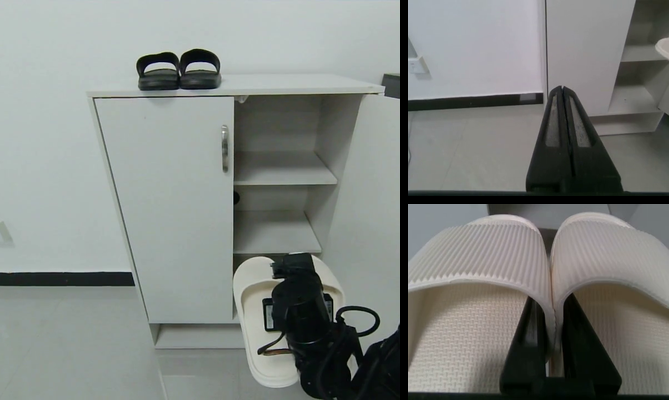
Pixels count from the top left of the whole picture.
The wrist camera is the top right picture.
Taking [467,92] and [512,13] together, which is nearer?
[512,13]

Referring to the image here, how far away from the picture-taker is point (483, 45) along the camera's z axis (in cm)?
67.0

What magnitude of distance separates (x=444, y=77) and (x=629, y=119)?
78.2 centimetres

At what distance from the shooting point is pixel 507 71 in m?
0.734

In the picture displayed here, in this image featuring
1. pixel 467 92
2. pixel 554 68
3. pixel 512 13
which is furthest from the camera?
pixel 467 92

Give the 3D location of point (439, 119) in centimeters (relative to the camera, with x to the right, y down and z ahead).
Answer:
(-42.6, 9.0, 77.5)

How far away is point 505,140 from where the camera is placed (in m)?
0.684

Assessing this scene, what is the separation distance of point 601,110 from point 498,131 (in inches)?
15.89

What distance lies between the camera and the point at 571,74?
500mm

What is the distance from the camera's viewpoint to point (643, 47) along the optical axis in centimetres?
61.6

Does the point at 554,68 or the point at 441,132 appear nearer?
the point at 554,68

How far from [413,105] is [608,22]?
2.771ft

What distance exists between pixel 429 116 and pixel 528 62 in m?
0.496

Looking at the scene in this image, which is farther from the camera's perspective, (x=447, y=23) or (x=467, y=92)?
(x=467, y=92)

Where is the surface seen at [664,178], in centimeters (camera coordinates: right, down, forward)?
(42.1, 26.8, 55.6)

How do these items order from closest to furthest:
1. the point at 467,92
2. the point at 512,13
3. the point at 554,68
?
1. the point at 554,68
2. the point at 512,13
3. the point at 467,92

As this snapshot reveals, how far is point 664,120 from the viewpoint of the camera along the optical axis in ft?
2.383

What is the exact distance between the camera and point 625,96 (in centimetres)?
67.9

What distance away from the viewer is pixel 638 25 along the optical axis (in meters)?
0.643

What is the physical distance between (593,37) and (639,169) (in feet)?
1.548

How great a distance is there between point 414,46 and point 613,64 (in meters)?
0.694

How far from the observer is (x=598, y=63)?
19.07 inches

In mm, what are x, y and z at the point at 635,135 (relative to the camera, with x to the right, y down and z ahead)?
(388, 151, 684)
